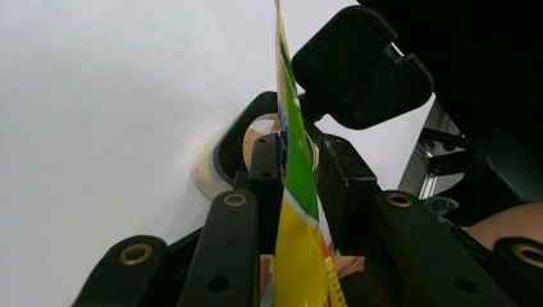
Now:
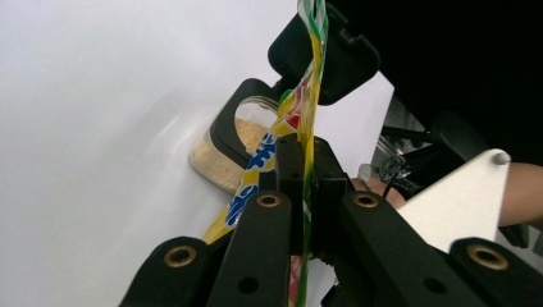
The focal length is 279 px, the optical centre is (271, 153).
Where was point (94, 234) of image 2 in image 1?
[78, 257]
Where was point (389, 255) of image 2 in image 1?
on the gripper
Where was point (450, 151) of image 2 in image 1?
[495, 177]
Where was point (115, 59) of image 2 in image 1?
[119, 54]
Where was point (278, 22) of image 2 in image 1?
[310, 14]
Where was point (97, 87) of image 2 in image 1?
[96, 87]
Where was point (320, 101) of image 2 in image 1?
[350, 124]
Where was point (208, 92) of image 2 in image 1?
[221, 96]
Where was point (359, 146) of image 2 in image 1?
[388, 163]
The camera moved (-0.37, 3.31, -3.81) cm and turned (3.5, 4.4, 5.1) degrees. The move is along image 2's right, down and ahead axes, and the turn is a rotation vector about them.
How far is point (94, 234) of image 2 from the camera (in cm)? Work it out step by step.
Same point in image 1: (78, 257)
Lens distortion: small
With the camera's turn undone = (78, 257) rotated by (-3.5, -4.4, -5.1) degrees = (50, 303)
Parallax in y = 303 - 234 = 69 px
Pixels from centre = 303 - 153 = 150 px
Depth = (focal length * move down - pixels from centre * move ahead) / parallax = (279 * 3.31 - 150 * (-3.81)) / 69 = (923.49 - (-571.5)) / 69 = 1494.99 / 69 = 21.7 cm
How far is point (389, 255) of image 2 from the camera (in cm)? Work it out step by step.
Same point in image 1: it moves with the camera, so can't triangulate
Estimated depth ~ 5.5 cm
